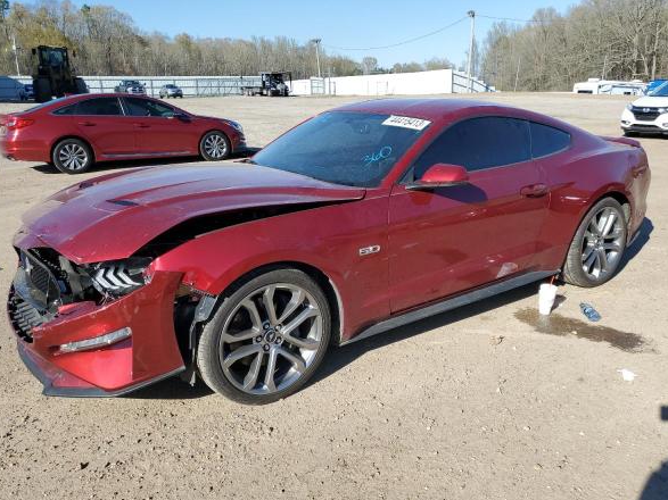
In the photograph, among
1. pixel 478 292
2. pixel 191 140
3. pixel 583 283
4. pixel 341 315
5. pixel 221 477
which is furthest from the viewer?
pixel 191 140

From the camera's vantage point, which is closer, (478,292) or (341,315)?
(341,315)

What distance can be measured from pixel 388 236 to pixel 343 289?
0.41 metres

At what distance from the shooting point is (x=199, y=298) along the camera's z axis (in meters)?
2.76

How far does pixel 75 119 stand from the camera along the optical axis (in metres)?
10.2

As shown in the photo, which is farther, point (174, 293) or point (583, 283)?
point (583, 283)

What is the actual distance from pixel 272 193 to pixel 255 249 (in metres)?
0.43

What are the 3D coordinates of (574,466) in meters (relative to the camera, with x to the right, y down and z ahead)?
(1.12, 1.01, 2.53)

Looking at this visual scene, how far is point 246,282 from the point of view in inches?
108

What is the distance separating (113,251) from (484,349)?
2.39m

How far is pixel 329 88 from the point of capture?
3151 inches

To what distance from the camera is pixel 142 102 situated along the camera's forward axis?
1083cm

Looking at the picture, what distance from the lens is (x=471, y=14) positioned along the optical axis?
6551 cm

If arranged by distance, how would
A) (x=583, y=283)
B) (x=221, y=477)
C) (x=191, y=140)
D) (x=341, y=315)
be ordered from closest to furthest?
(x=221, y=477) < (x=341, y=315) < (x=583, y=283) < (x=191, y=140)

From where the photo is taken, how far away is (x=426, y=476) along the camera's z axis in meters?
2.46

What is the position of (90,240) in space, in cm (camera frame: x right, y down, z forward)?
(-118, -5, 263)

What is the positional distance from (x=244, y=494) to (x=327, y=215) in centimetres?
146

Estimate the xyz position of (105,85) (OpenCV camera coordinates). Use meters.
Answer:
(-25.23, -18.14, 60.15)

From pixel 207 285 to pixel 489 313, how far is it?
242cm

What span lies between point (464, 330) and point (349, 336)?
1.08 m

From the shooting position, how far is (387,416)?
291 centimetres

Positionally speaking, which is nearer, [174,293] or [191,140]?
[174,293]

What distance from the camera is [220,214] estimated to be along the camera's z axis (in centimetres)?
277
